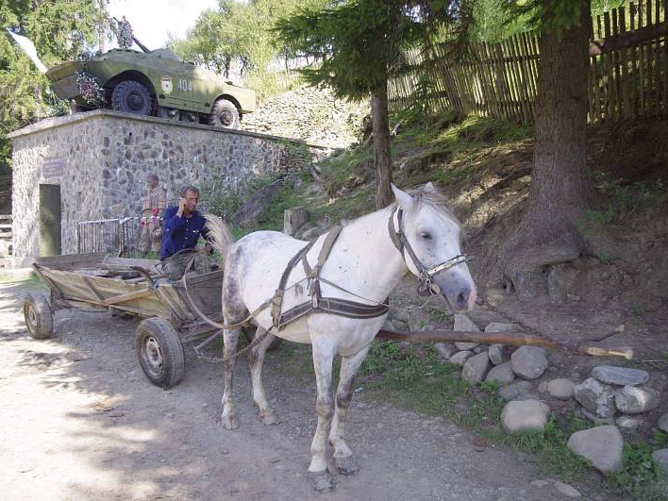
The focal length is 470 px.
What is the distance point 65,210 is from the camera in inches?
505

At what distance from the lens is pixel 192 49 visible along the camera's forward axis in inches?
1473

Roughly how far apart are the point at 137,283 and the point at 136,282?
0.19 meters

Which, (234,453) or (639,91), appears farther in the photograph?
(639,91)

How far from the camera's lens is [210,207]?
517 inches

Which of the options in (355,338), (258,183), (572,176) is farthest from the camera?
(258,183)

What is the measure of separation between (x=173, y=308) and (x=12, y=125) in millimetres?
22755

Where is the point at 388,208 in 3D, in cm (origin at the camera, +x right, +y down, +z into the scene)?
(37, -29, 322)

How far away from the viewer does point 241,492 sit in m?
3.24

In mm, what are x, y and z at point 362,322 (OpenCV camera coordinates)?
(197, 493, 3262)

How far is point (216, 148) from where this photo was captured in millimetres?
13935

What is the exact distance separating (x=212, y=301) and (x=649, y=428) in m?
4.02

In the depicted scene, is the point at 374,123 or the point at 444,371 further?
the point at 374,123

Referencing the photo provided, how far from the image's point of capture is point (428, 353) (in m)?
5.07

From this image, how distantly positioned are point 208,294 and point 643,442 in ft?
13.1

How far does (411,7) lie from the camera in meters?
5.80

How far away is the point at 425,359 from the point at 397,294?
1429 mm

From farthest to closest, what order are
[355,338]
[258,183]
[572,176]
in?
[258,183] > [572,176] > [355,338]

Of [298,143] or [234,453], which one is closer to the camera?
[234,453]

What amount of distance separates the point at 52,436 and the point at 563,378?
14.4 feet

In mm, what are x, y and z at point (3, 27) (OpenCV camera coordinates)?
(-15265, -10274, 21755)

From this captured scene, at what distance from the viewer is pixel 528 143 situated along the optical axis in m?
8.15

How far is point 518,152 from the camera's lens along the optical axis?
25.9 ft
